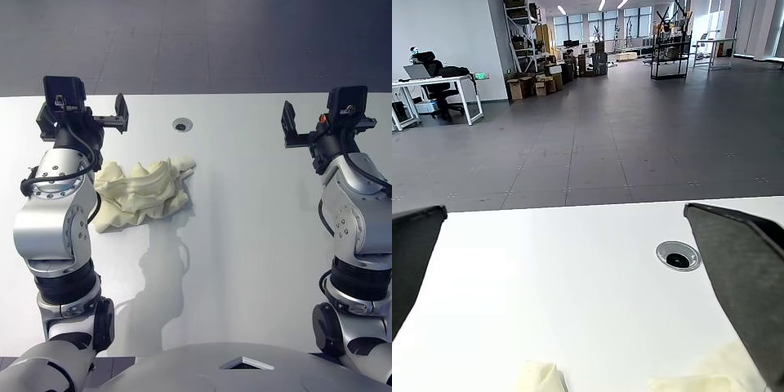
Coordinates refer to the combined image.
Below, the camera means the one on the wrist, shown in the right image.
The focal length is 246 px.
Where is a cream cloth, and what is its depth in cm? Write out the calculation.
Position in the image: (538, 377)
Edge pixels: (518, 377), (563, 377)
Span in pixels = 563 − 518 = 45 px
Actual span ≈ 4.8 cm
Distance from the camera = focal length × actual span ÷ span in pixels = 246 × 4.8 ÷ 45 = 26.2 cm
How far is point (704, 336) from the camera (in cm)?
27.9
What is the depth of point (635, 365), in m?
0.26
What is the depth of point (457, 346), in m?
0.30
